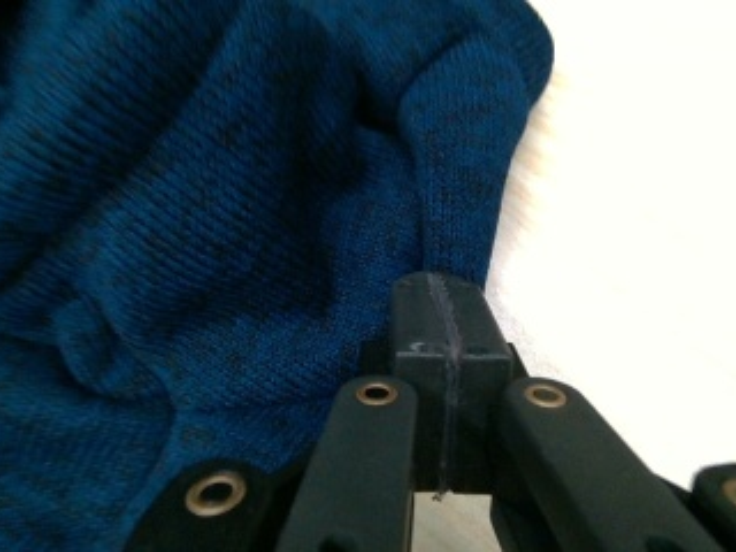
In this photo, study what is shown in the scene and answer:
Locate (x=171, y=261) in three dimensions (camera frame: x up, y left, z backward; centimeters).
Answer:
(0.3, 4.2, -10.9)

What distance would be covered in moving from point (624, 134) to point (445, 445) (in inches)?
4.14

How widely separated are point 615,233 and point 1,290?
15.9 cm

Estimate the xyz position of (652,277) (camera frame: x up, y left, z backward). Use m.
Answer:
(0.000, -0.070, -0.121)

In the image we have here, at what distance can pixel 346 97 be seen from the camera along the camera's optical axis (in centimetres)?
13.9

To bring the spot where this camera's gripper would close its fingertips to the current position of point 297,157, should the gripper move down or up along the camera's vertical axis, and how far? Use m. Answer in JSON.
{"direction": "up", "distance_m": 0.036}

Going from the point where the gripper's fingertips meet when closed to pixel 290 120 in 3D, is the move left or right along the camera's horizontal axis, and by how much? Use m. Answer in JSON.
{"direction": "left", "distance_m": 0.031}

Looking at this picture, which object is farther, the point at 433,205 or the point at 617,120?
the point at 617,120

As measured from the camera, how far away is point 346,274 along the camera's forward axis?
0.393 feet

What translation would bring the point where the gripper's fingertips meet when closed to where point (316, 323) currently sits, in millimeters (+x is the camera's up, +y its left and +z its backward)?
(-4, 24, -3)

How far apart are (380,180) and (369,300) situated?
0.038 m

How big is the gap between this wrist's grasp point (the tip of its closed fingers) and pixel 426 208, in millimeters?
22

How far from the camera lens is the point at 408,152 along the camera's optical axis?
0.459ft

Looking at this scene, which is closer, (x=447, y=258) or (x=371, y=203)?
(x=447, y=258)

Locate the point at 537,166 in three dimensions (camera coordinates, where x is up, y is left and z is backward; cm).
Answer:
(2.8, -4.4, -12.8)

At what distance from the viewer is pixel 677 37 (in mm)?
147

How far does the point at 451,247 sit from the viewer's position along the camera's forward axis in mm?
109

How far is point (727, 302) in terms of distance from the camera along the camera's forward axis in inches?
4.65

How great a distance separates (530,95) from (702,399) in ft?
0.281

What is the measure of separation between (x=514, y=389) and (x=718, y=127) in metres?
0.116

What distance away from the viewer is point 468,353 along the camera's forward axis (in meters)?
0.074

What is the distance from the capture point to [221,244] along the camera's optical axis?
4.40 inches

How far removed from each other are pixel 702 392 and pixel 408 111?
0.316ft

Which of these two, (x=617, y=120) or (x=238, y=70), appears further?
(x=617, y=120)

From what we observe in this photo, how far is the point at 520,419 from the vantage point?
6.4 cm
